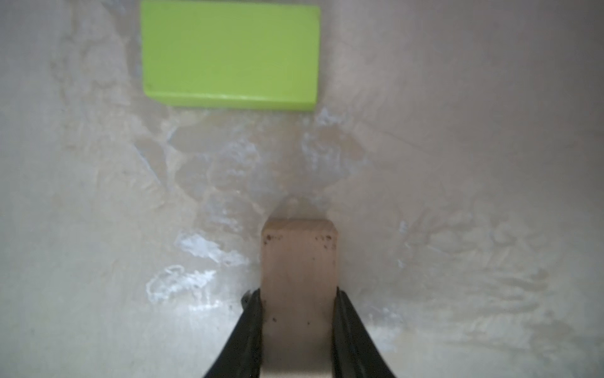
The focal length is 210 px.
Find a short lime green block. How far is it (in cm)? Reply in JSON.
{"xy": [227, 54], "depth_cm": 7.3}
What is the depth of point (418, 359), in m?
0.103
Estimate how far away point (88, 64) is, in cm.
8.7
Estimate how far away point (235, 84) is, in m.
0.074
